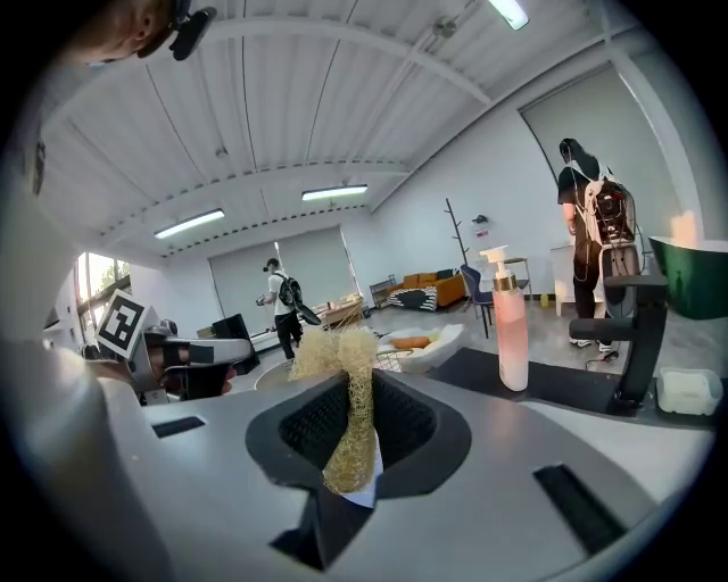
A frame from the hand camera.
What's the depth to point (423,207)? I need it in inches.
125.3 inches
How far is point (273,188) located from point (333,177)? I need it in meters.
1.066 meters
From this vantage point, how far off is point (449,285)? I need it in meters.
2.770 meters
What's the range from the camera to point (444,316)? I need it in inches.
101.7 inches
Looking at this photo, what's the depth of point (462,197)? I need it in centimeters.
240.7 centimeters
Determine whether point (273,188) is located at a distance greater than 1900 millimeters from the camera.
Yes
